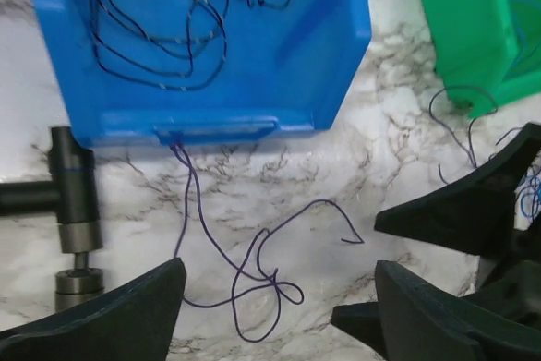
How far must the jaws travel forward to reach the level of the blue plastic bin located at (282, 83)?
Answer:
About 17.8 centimeters
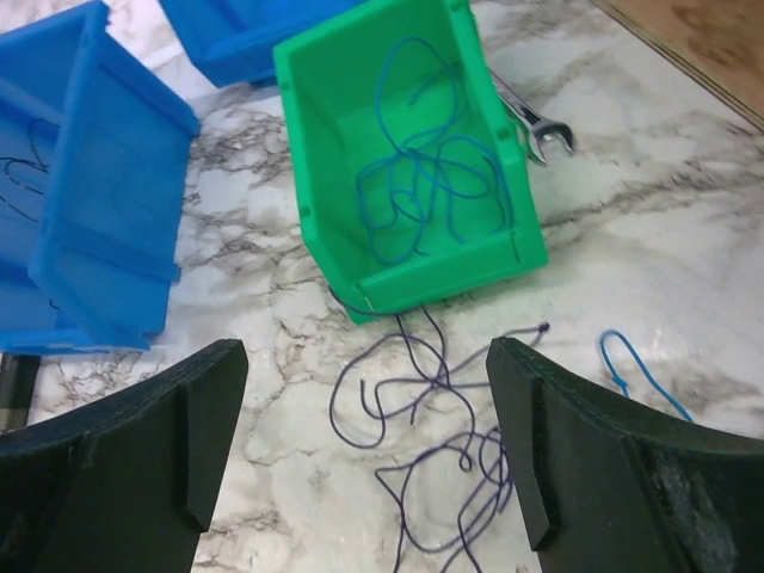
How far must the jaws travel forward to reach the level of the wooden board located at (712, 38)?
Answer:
About 20.7 centimeters
